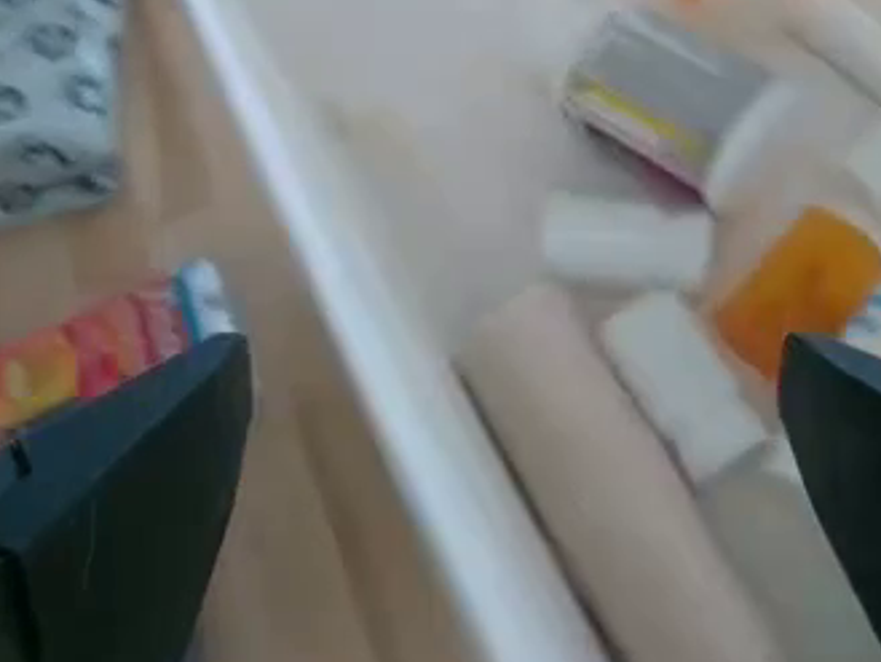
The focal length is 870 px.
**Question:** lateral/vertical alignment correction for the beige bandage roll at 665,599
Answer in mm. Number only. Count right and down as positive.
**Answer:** (61, 165)

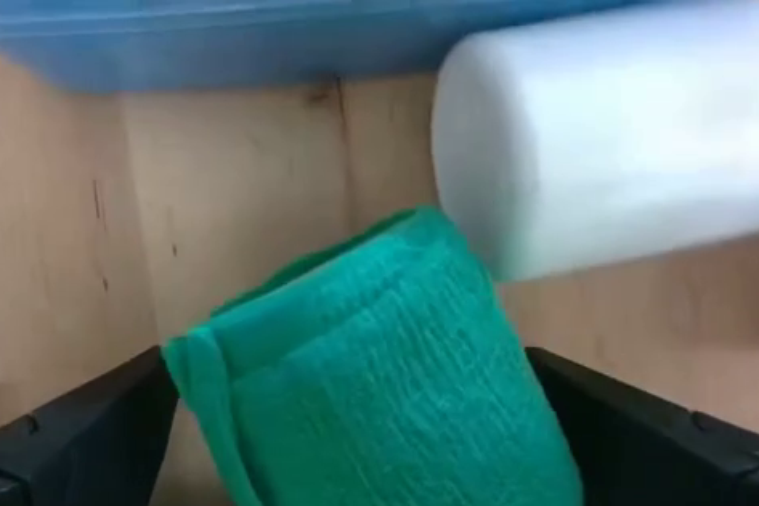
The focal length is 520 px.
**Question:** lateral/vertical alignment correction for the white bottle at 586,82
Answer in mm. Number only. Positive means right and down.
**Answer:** (29, -57)

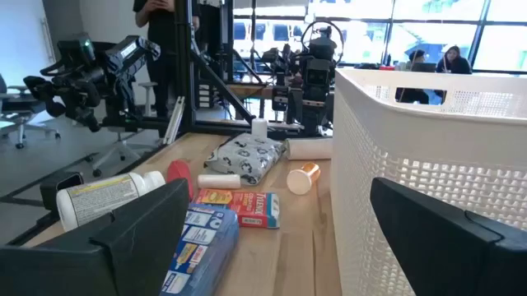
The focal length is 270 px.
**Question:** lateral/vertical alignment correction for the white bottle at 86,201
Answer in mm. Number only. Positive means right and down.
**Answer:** (-251, 140)

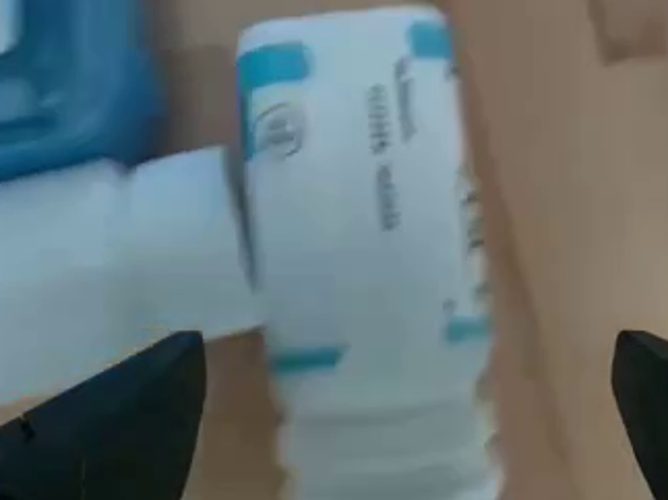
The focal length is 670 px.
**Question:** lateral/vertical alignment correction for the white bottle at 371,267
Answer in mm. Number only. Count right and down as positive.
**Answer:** (-10, -19)

